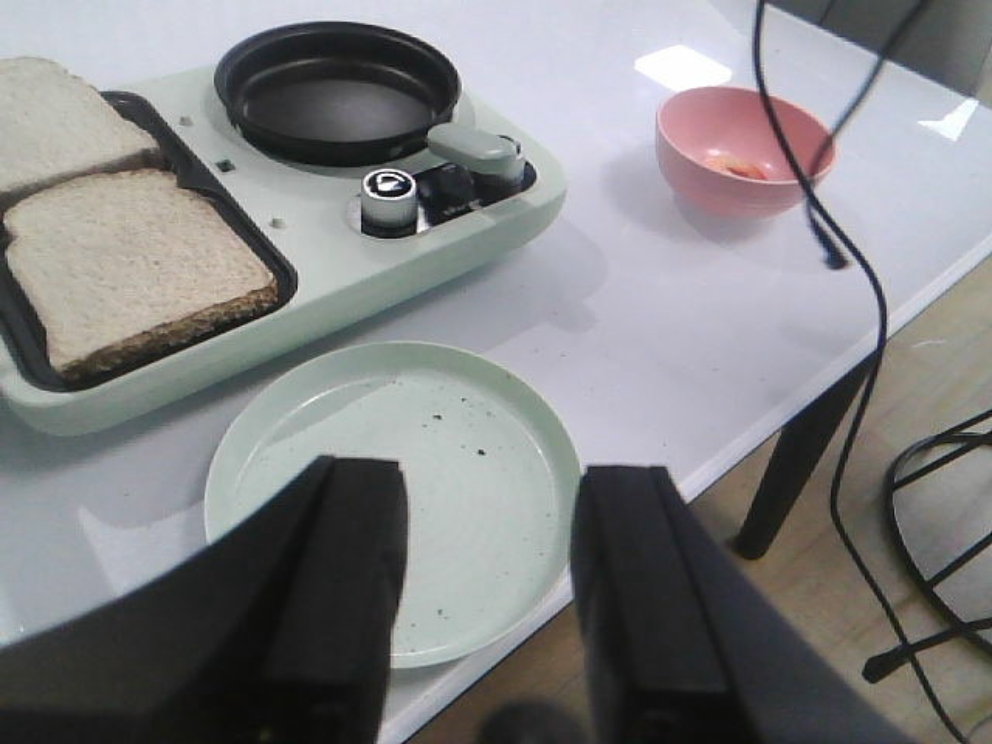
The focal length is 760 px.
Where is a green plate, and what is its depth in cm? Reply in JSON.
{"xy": [467, 450], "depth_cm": 41.5}
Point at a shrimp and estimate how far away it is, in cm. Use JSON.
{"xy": [744, 163], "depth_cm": 60.8}
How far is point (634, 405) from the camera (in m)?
0.454
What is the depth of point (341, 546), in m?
0.092
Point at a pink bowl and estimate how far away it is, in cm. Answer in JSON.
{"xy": [706, 130], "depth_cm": 60.5}
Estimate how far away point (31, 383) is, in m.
0.347
